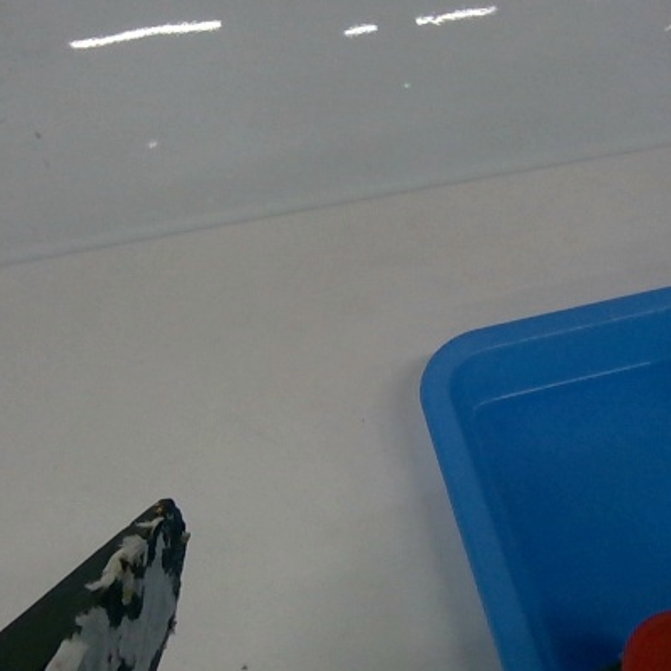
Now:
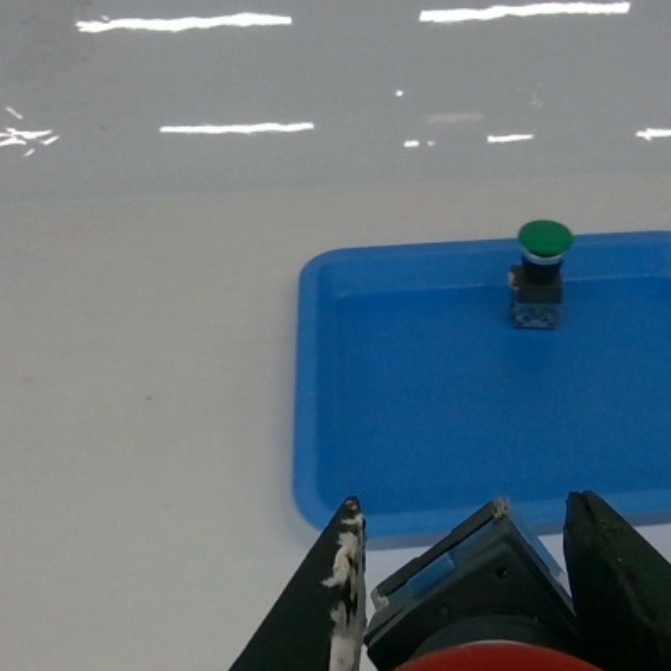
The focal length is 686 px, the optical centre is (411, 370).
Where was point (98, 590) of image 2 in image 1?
out of view
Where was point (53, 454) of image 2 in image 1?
out of view
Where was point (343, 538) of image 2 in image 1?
on the gripper
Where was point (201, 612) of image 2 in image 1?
out of view
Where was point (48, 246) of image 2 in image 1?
out of view
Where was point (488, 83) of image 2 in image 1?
[616, 0]
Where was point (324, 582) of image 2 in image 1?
on the gripper
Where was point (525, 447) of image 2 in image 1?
out of view
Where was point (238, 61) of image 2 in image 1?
[237, 6]
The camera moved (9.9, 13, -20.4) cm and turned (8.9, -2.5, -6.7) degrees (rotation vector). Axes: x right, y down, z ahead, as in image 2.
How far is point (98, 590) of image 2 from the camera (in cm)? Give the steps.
Same point in image 1: out of view, so can't triangulate
Estimated depth ≈ 36.5 cm
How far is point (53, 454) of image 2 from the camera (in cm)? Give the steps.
Same point in image 1: out of view, so can't triangulate
Estimated depth ≈ 43.1 cm
